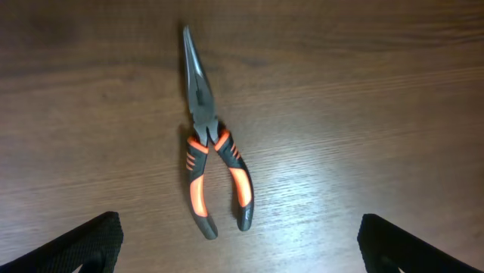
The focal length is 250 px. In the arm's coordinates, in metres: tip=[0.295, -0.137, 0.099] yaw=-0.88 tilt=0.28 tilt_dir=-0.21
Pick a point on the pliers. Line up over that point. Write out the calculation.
Pliers: pixel (209, 127)
Going straight down, the gripper lands at: (213, 151)
Gap right in the image ≈ -0.002 m
Gap up in the image ≈ 0.018 m
Image right, in the arm's axes = (cos(yaw), sin(yaw)) = (cos(-0.88), sin(-0.88)) = (0.637, -0.771)
Image up, in the arm's axes = (-sin(yaw), cos(yaw)) = (0.771, 0.637)
Move = gap right × image right + gap up × image up = -0.002 × (0.637, -0.771) + 0.018 × (0.771, 0.637) = (0.013, 0.013) m
Goal = tip + move = (0.295, -0.137) + (0.013, 0.013) = (0.308, -0.124) m
Distance to move = √(0.013² + 0.013²) = 0.018 m
Already lined up (within 0.02 m)? 0.018 < 0.02, so yes
